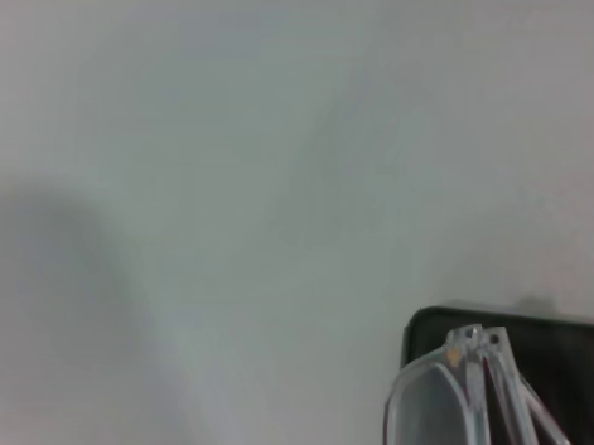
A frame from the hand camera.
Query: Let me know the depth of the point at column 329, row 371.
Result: The point at column 329, row 371 sits about 26.7 cm away.
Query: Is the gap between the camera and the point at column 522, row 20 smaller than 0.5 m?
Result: Yes.
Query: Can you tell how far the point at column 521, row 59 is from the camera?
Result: 28.9 cm.
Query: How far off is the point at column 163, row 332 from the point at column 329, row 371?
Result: Roughly 6.4 cm.
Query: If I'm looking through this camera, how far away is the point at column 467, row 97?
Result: Roughly 28.8 cm from the viewpoint.
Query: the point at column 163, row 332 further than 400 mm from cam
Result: No.
